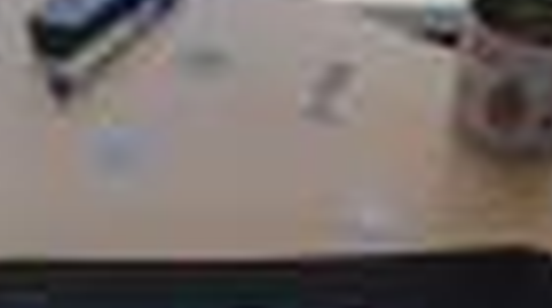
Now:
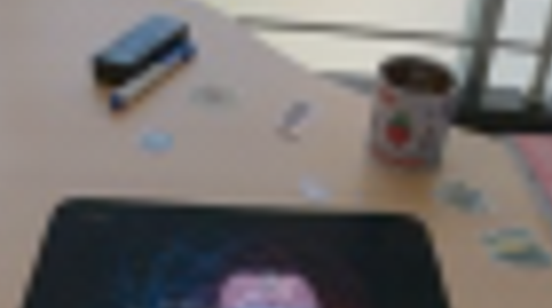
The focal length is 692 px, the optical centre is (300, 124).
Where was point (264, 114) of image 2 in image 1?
[286, 85]
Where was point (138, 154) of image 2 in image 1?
[91, 168]
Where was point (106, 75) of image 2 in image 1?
[46, 42]
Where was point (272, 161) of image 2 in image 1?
[303, 166]
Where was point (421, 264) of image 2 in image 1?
out of view
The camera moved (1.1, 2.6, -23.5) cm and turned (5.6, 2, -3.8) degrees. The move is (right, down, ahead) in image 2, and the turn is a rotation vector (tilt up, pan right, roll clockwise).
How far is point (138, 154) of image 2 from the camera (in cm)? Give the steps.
Same point in image 1: (91, 168)
Lens distortion: too large to triangulate
Depth by eye ≈ 59.7 cm
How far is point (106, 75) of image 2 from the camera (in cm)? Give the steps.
Same point in image 1: (46, 42)
Lens distortion: too large to triangulate
Depth by eye ≈ 67.6 cm
